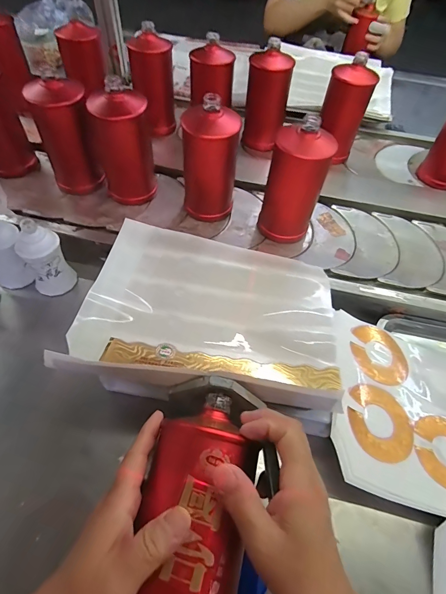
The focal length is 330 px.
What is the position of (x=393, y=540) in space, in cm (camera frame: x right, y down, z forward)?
(17.6, 25.2, 34.0)

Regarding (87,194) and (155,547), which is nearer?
(155,547)

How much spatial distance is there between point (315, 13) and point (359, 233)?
0.81m

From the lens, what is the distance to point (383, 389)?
423 millimetres

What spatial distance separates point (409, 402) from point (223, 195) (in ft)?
1.36

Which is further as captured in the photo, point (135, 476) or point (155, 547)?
point (135, 476)

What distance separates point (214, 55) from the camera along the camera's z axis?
62.1cm

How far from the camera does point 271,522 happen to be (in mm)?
216

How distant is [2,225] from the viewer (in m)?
0.45

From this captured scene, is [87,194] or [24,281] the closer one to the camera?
[24,281]

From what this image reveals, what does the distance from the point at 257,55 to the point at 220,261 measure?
0.44 metres

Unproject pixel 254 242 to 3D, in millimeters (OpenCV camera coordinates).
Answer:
(55, -94, 573)

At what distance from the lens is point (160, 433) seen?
0.28m

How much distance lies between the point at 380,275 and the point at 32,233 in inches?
20.56

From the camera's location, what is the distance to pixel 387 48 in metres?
1.13

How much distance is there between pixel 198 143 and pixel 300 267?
0.24 m

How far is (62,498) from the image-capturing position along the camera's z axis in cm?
35.5

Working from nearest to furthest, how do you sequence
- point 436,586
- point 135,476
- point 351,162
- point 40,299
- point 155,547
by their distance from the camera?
point 155,547
point 135,476
point 436,586
point 40,299
point 351,162

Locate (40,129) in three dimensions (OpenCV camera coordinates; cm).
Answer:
(-29.8, -27.5, 54.0)

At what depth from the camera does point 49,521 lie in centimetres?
34.1

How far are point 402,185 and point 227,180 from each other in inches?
15.29

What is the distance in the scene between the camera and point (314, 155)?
1.517 feet

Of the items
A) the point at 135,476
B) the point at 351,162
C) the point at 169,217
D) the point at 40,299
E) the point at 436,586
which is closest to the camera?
the point at 135,476
